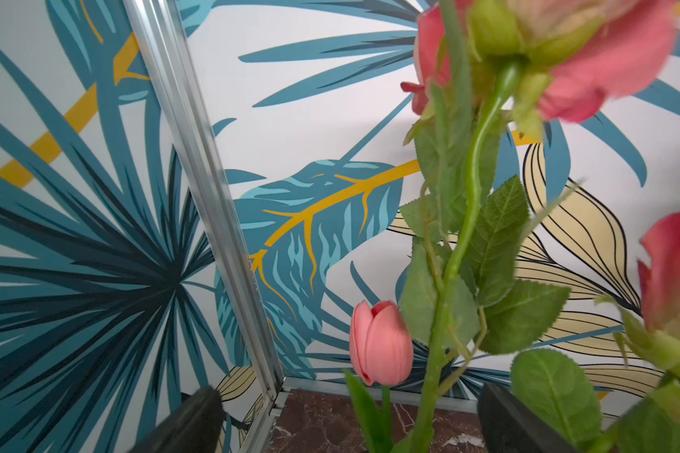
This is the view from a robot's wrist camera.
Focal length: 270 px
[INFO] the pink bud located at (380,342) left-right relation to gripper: Right
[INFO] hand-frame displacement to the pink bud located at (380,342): 1.6 cm right, then 2.1 cm down, then 4.2 cm forward
